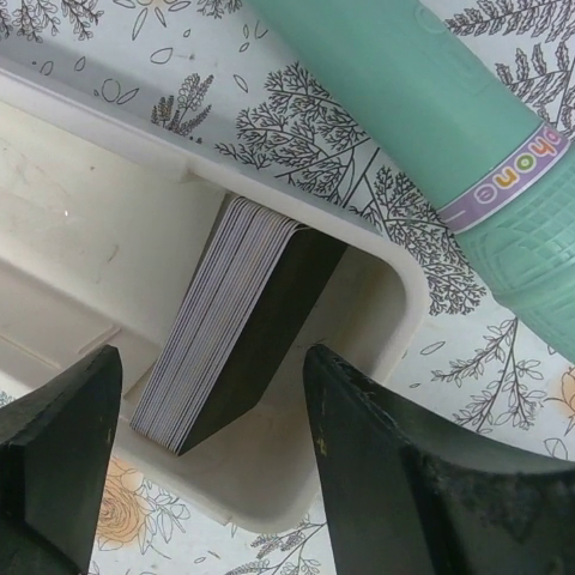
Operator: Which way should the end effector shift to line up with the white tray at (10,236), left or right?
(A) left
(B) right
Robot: A
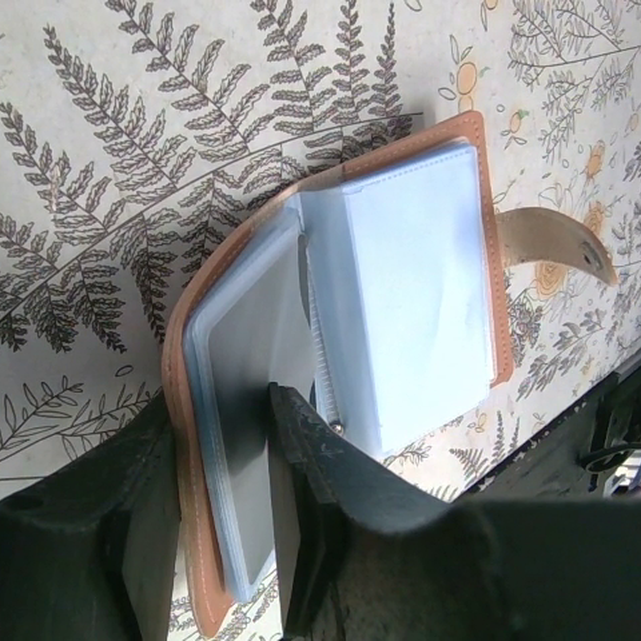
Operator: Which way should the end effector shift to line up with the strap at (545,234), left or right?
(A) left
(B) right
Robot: B
